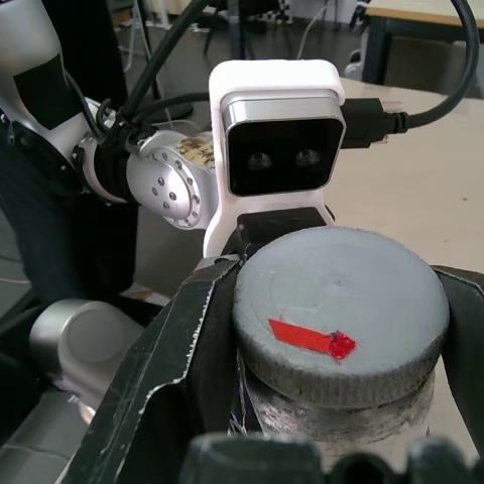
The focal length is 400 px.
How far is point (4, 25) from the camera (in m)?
0.234
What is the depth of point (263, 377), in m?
0.079
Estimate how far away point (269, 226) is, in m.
0.175
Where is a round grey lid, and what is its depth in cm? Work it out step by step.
Position in the image: (323, 279)
Edges: (233, 303), (443, 331)
Apparent span = √((443 − 233)² + (331 − 303)²) = 212 px
Actual span ≈ 4.4 cm
Distance = focal length × actual span / apparent span = 400 × 4.4 / 212 = 8.3 cm
